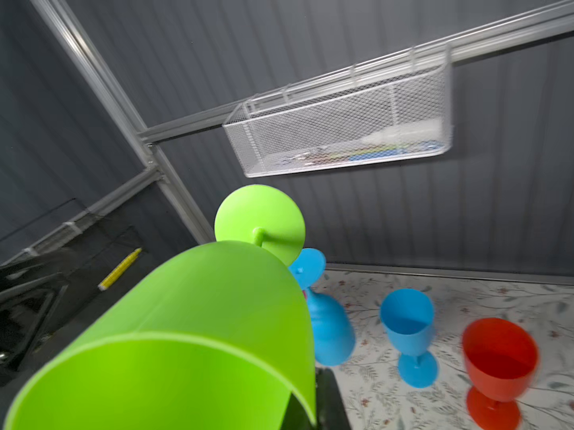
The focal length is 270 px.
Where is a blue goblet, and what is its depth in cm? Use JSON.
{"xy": [406, 308], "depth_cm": 47.1}
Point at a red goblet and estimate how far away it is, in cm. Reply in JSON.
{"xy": [501, 353], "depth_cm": 38.3}
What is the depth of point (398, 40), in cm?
42.8
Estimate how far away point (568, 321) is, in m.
0.489
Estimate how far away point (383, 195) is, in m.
0.623
